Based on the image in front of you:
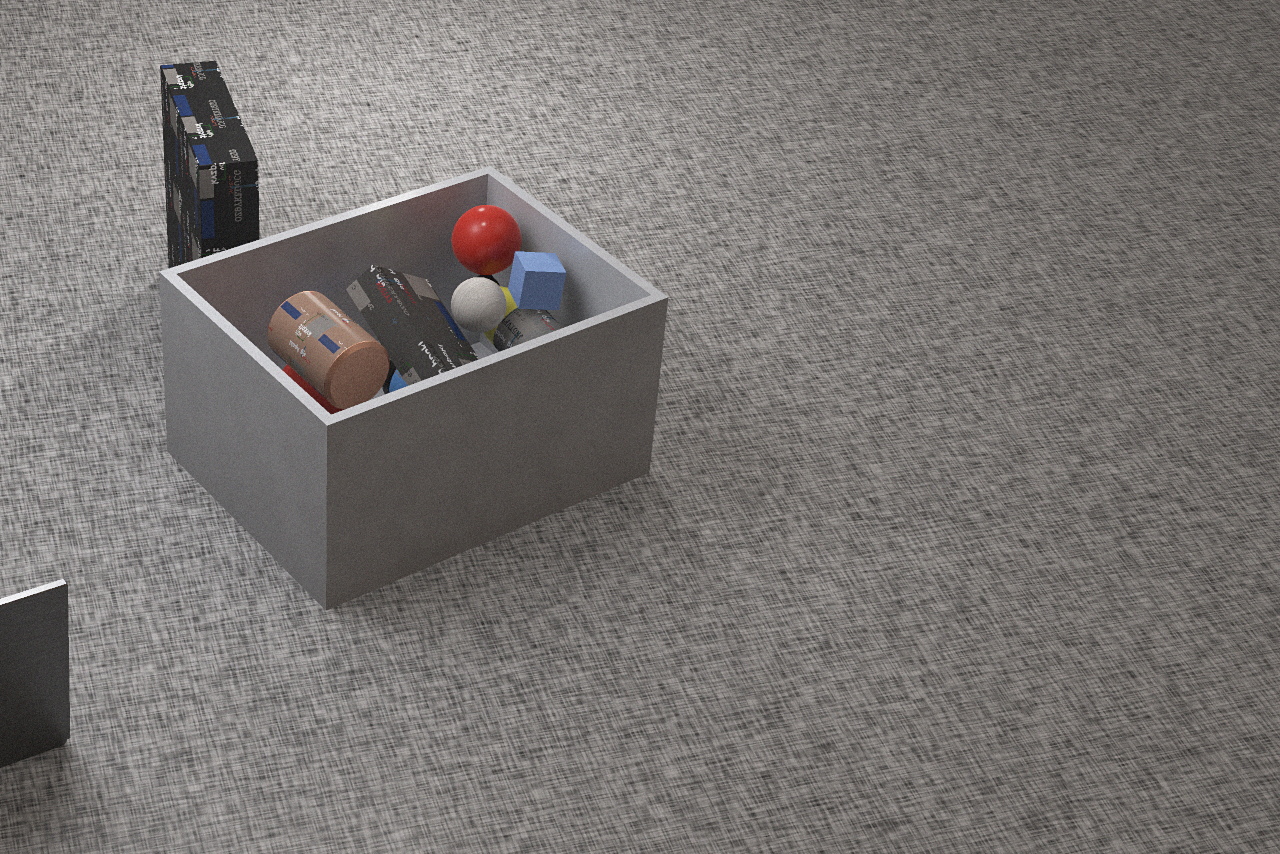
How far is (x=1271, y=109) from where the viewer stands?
324.5cm

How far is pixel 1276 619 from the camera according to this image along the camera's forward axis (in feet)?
7.71

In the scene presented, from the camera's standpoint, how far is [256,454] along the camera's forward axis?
2249 mm

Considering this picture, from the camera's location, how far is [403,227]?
2454mm

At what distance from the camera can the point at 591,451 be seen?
7.797 feet

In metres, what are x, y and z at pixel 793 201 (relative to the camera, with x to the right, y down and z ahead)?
(0.192, -0.282, 2.935)

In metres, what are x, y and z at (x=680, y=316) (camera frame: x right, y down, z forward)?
(0.047, -0.127, 2.703)

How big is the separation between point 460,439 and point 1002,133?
1.17 m

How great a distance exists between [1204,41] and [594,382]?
1.48m

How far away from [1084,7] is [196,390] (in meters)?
1.69

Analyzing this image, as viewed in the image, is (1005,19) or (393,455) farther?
(1005,19)

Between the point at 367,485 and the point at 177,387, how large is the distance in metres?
0.28

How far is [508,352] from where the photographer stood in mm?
2227

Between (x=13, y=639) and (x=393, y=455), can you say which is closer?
(x=13, y=639)

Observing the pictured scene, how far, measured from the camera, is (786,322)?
8.894 feet

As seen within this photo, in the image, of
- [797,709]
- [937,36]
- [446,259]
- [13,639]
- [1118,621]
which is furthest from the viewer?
[937,36]

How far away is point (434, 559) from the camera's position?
2.31m

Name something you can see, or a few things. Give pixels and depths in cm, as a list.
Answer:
- ball [478, 304]: 236.8 cm
- can [328, 349]: 221.1 cm
